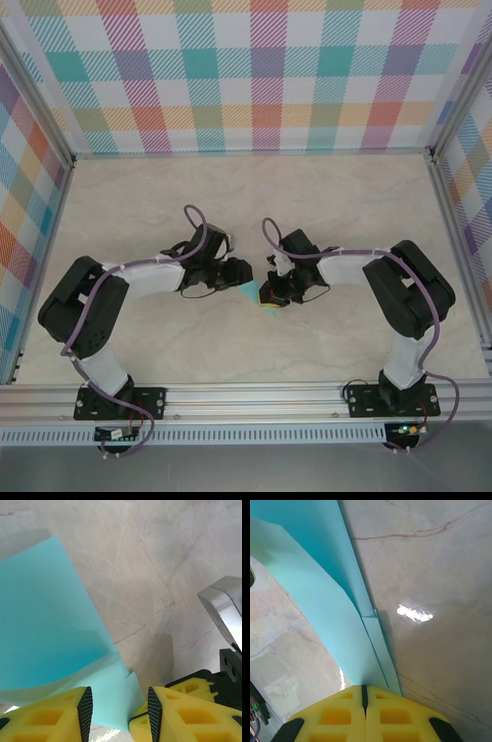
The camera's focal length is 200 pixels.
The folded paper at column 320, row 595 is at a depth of 8 centimeters.
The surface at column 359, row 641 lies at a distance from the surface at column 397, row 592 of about 3 centimeters.
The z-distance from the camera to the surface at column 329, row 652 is 11 centimeters.
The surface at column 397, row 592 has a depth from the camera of 6 centimeters.
